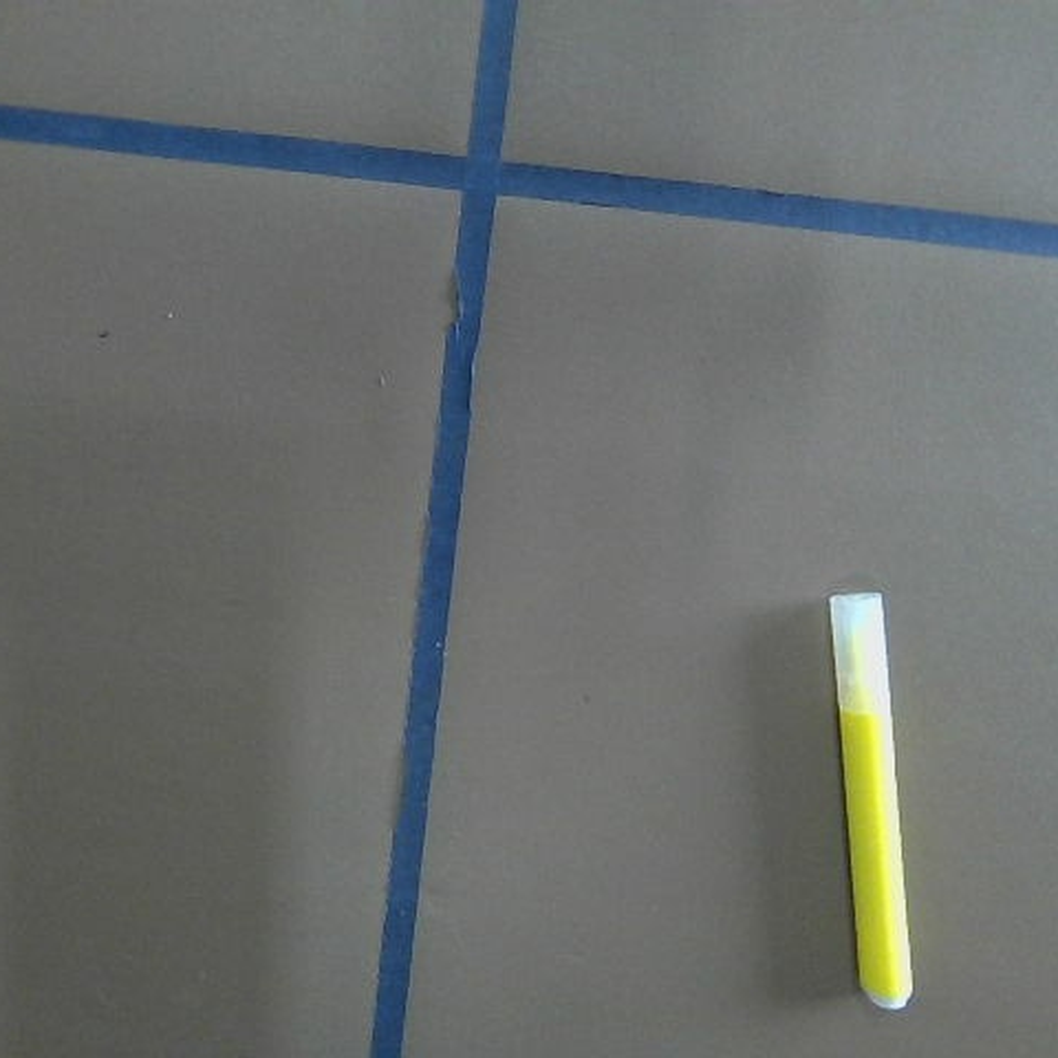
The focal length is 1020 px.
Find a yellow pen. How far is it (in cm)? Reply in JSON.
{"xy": [869, 801], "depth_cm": 31.6}
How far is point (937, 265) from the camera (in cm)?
31.7
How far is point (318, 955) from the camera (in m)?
0.329
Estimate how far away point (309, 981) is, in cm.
33.0
